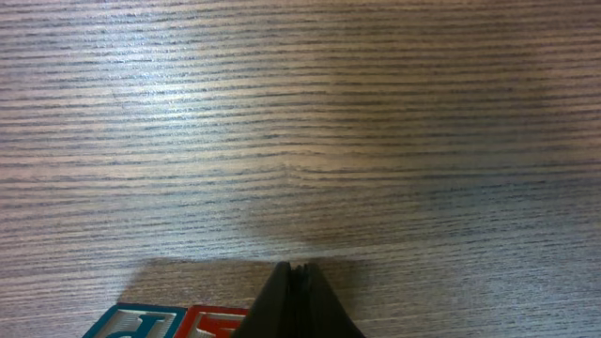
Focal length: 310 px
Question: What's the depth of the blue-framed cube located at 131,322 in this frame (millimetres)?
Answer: 108 mm.

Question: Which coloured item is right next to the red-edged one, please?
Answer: The blue-edged one

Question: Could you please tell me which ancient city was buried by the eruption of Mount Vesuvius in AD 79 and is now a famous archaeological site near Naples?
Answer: The city was Pompeii.

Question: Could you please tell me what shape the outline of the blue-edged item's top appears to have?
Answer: Four-sided, with straight edges

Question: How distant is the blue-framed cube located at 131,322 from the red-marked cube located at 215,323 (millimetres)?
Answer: 29 mm.

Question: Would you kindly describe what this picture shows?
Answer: A wood-grained surface fills most of the view, with blue-edged and red-edged block-like items partly visible at the bottom beside a black gripper.

